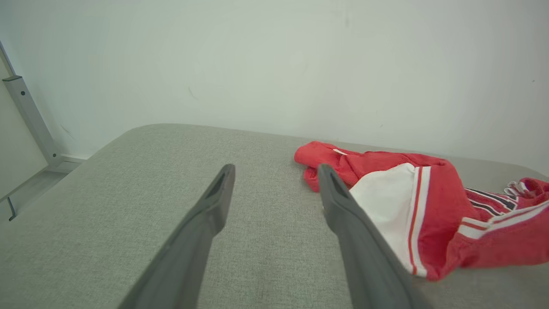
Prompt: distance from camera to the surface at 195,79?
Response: It's 56.7 cm away.

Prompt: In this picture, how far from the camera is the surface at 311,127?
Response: It's 61.9 cm away.

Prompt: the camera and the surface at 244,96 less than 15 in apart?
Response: No

